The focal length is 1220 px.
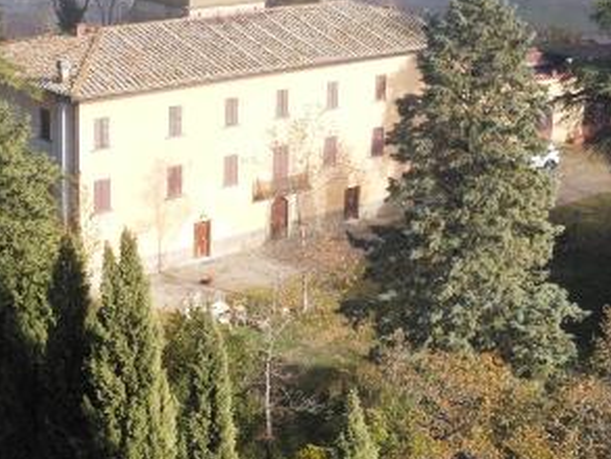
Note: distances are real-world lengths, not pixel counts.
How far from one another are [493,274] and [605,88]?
39.6 feet

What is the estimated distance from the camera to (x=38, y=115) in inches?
1275

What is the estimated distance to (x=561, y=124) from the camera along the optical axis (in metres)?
44.1

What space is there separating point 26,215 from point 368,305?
9488 mm

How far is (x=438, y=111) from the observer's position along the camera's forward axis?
25.8m

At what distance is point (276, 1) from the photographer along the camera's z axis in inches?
2110

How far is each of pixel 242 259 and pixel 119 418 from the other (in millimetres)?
20143

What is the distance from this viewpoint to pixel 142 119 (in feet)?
108

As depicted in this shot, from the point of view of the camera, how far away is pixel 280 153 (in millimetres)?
36484

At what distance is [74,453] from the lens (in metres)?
17.1

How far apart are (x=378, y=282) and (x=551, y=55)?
19.5m

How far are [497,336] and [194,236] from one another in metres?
12.6

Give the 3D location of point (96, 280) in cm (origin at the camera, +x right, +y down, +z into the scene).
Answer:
(-570, 141, 3313)

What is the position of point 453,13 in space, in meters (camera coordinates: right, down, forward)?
(3.17, -4.65, 26.52)

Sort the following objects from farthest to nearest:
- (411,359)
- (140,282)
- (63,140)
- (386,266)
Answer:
1. (63,140)
2. (386,266)
3. (411,359)
4. (140,282)

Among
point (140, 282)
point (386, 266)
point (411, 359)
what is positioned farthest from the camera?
point (386, 266)

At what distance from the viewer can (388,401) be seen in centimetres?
2087

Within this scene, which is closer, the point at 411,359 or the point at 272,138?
the point at 411,359

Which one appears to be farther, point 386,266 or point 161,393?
point 386,266

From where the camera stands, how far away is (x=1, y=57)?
32.2 meters

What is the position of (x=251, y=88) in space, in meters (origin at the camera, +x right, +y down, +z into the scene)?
(-1.56, -4.07, 35.19)

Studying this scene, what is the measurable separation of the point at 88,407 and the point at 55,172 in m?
6.16

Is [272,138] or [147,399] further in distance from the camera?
[272,138]
